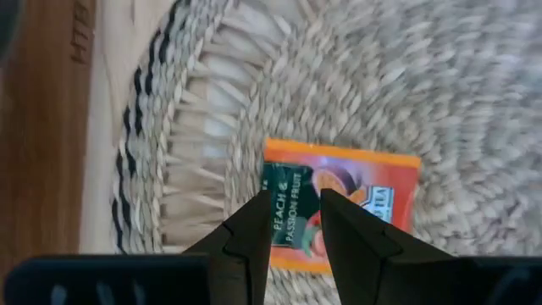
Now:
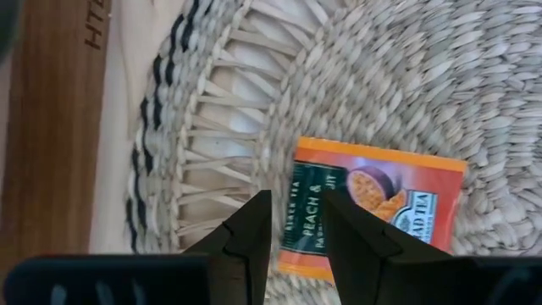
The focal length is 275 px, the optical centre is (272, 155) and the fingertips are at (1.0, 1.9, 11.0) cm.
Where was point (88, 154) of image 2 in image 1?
[76, 159]
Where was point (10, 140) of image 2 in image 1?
[2, 148]
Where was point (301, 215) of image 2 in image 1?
[272, 210]
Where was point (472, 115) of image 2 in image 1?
[425, 115]
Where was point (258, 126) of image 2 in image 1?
[230, 130]
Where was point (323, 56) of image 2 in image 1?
[287, 65]
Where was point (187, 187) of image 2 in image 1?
[167, 188]
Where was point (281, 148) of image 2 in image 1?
[252, 150]
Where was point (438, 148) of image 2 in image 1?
[395, 146]
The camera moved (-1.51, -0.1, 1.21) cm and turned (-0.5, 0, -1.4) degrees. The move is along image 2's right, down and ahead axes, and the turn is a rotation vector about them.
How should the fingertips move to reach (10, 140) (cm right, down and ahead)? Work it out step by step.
Same point in image 1: (2, 148)
Lens distortion: small
Corrected for the turn = (2, 148) rotated by (0.5, 0, 1.4) degrees = (2, 139)
Parallax in x = 2 − 10 = -8 px, too small to triangulate
Estimated depth ≈ 9.9 cm
Right of the camera = (x − centre x) × depth / focal length = (10 − 272) × 9.9 / 275 = -9.4 cm
Down from the camera = (y − centre y) × depth / focal length = (140 − 155) × 9.9 / 275 = -0.5 cm
From the fingertips = (right, down, depth) − fingertips = (-9.4, -0.5, 9.9) − (1.0, 1.9, 11.0) = (-10.4, -2.4, -1.1) cm
Would the fingertips close on that exact spot? no
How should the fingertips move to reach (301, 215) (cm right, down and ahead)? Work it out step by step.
Same point in image 1: (272, 210)
Lens distortion: small
Corrected for the turn = (272, 210) rotated by (0.5, 0, 1.4) degrees = (271, 207)
Parallax in x = 271 − 301 = -30 px
Pixels from centre = 271 − 272 = -1 px
Depth = (focal length × move right − pixels from centre × move ahead) / parallax = (275 × (-1.51) − (-1) × 1.21) / (-30) = (-415.25 − (-1.21)) / (-30) = -414.04 / (-30) = 13.8 cm
Right of the camera = (x − centre x) × depth / focal length = (301 − 272) × 13.8 / 275 = 1.5 cm
Down from the camera = (y − centre y) × depth / focal length = (215 − 155) × 13.8 / 275 = 3.0 cm
From the fingertips = (right, down, depth) − fingertips = (1.5, 3.0, 13.8) − (1.0, 1.9, 11.0) = (0.5, 1.1, 2.8) cm
Would the fingertips close on that exact spot? no
